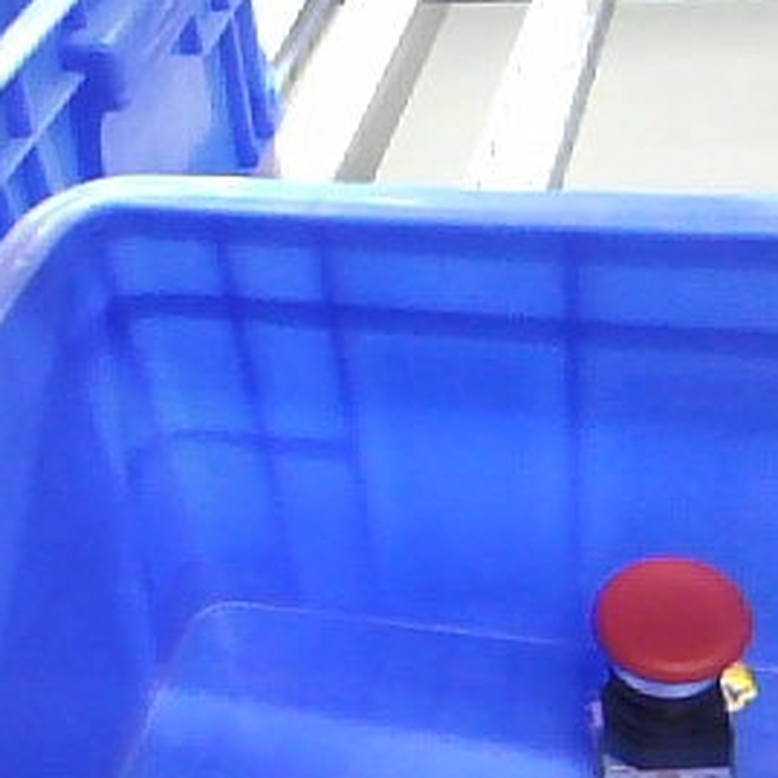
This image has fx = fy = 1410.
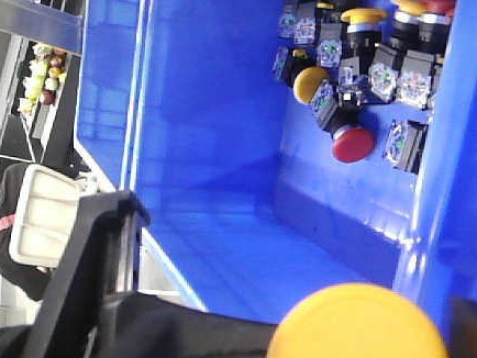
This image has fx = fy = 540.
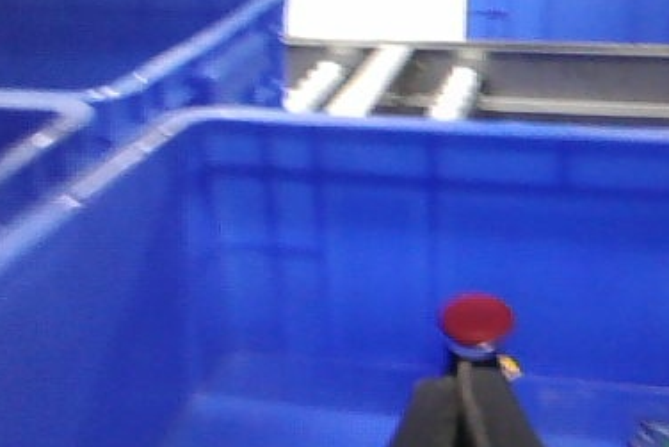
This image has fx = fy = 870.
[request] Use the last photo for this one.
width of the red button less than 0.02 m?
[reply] No
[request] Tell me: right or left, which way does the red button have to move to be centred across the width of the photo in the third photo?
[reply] left
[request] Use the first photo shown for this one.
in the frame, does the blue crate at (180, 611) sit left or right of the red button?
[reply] left
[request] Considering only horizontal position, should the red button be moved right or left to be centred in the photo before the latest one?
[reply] left
